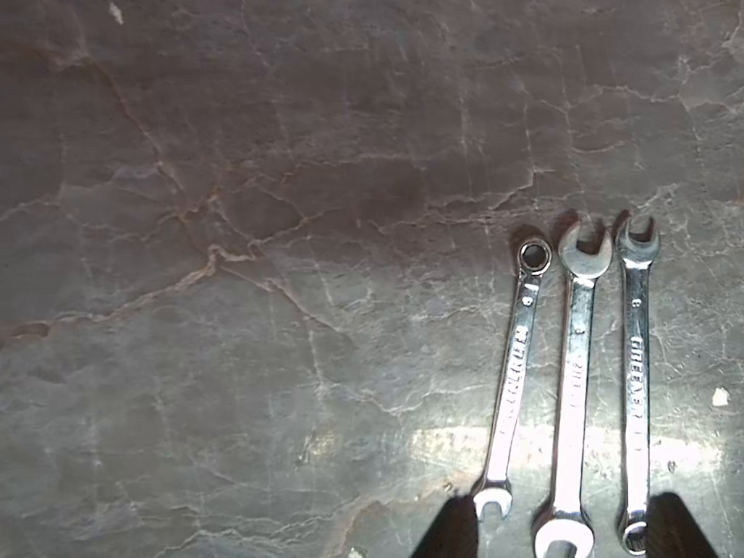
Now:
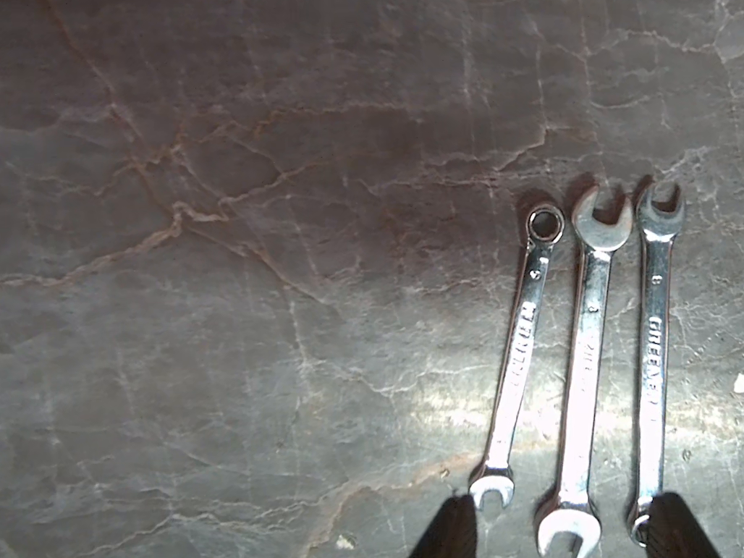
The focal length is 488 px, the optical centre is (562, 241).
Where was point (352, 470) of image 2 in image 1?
[363, 486]
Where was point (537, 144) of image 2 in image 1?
[526, 185]
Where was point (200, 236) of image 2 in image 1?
[231, 274]
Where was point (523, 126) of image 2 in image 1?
[513, 170]
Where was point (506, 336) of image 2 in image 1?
[502, 358]
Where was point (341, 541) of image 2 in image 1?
[353, 554]
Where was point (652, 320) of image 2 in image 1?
[634, 339]
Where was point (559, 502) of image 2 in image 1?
[554, 512]
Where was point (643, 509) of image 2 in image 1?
[634, 516]
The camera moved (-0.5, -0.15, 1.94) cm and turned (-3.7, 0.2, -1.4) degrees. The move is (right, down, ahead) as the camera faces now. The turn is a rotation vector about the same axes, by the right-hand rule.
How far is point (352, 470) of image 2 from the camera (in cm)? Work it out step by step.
Match in image 1: (363, 486)
Lens distortion: small, but non-square pixels can throw off triangulation
Estimated depth ≈ 15.9 cm
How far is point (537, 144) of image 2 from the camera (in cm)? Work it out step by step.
Match in image 1: (526, 185)
Lens distortion: small
Corrected for the turn = (526, 185) rotated by (3.7, -0.2, 1.4) degrees = (526, 152)
Disparity in x = 526 − 537 = -11 px
Pixels from centre = 526 − 562 = -36 px
Depth = (focal length × move right − pixels from centre × move ahead) ÷ disparity = (488 × (-0.5) − (-36) × 1.94) ÷ (-11) = (-244 − (-69.84)) ÷ (-11) = -174.16 ÷ (-11) = 15.8 cm
